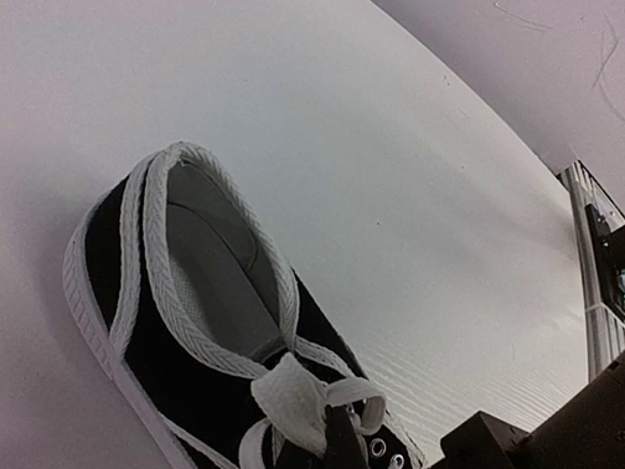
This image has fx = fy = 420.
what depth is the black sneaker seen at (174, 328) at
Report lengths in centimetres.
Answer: The camera is 12.3 cm from the black sneaker seen at (174, 328).
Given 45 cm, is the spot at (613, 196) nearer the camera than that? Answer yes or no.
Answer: no
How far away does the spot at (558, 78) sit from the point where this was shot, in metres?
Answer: 0.547 m from the camera.
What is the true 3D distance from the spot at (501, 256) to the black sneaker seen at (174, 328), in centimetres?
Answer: Best guess: 34.0 cm.
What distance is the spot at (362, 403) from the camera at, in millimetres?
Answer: Looks like 145 mm.
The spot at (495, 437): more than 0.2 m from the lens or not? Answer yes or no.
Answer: no
